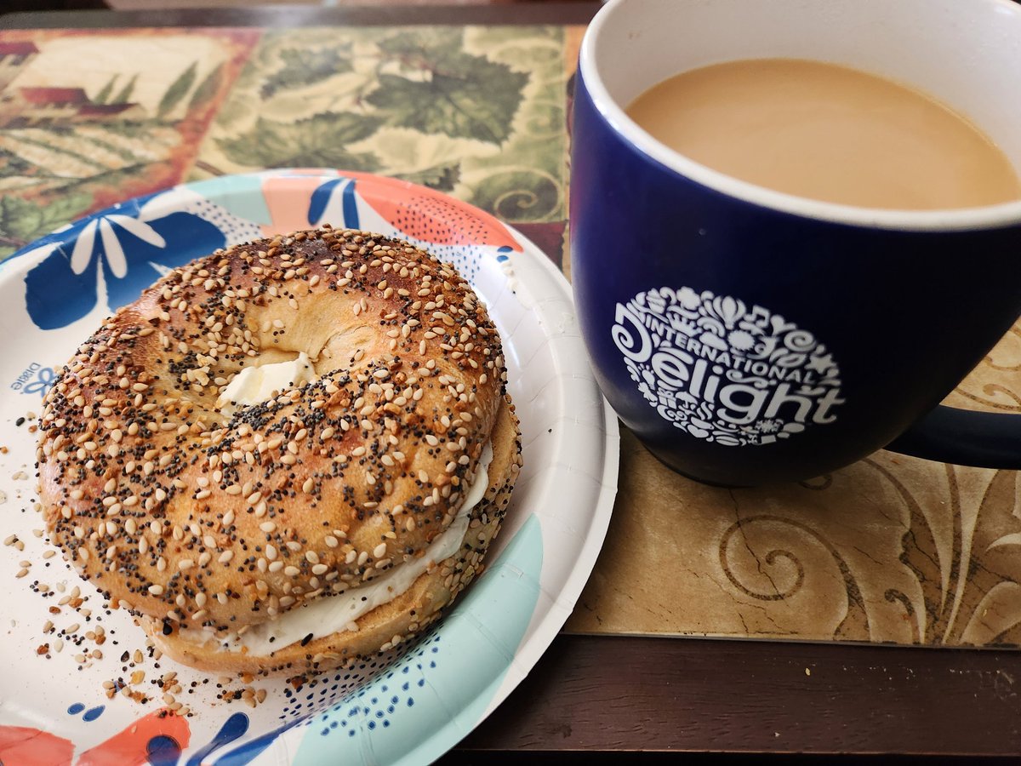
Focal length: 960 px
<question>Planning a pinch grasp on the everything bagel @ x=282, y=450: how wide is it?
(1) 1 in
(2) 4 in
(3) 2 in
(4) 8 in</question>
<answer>(2) 4 in</answer>
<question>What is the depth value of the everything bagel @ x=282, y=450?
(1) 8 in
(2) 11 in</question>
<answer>(1) 8 in</answer>
